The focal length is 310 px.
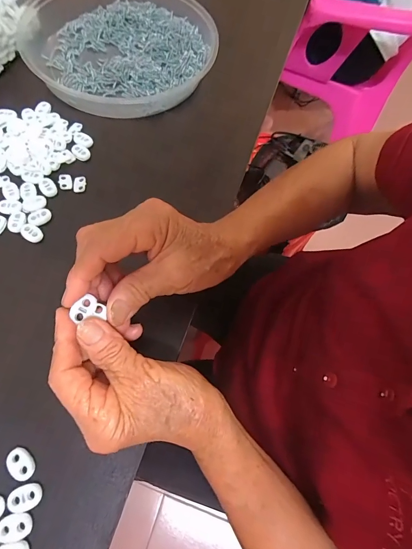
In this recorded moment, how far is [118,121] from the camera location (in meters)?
0.358

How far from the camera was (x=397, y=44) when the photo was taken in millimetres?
913

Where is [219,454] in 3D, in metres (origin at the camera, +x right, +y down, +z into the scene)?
(0.007, 0.117, 0.206)

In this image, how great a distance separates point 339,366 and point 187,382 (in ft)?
0.425

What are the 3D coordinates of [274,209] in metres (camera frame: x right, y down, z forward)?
(0.055, -0.054, 0.268)

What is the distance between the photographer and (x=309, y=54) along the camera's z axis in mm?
898

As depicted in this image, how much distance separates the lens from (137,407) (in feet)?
0.594

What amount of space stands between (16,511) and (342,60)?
1.101m

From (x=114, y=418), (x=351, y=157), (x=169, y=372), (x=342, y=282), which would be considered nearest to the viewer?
(x=114, y=418)

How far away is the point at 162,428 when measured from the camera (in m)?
0.186

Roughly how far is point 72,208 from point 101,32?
10.80 inches

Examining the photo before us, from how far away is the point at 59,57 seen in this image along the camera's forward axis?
0.384 metres

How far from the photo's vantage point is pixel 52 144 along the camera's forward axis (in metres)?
0.324

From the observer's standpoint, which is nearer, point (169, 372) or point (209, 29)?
point (169, 372)

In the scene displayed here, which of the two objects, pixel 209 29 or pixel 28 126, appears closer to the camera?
pixel 28 126

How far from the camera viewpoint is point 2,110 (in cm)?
33.6

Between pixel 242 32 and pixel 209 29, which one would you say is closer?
pixel 209 29

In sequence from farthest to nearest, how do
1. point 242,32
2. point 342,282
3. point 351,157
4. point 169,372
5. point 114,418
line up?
point 242,32
point 351,157
point 342,282
point 169,372
point 114,418

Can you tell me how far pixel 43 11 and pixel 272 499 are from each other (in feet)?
1.953

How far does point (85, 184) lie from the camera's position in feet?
1.042

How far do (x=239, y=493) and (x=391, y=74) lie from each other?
1183 mm

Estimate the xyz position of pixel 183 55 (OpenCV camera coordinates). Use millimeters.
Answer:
(-31, -278, 397)

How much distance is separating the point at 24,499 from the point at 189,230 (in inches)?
8.60
